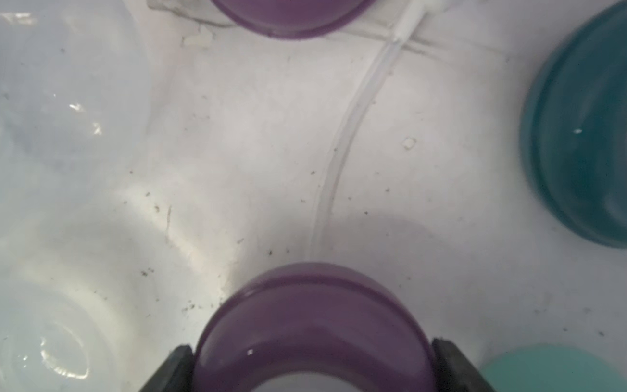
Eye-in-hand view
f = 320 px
Operator: From point [330, 153], how far is point [541, 380] (m)? Tell me briefly.
Robot: It comes to 0.099 meters.
Operator: Depth to point [541, 380], please. (Unit: m) Tell me briefly.
Robot: About 0.110 meters.
Operator: Depth to point [330, 153], please. (Unit: m) Tell me briefly.
Robot: Roughly 0.109 meters.
Operator: please estimate depth for point [173, 67]
(Unit: m) Tell me briefly.
Robot: Roughly 0.107 meters.
Operator: How far is point [514, 211] from where the picture was taken (m)? Tell me briefly.
Robot: Close to 0.109 meters.
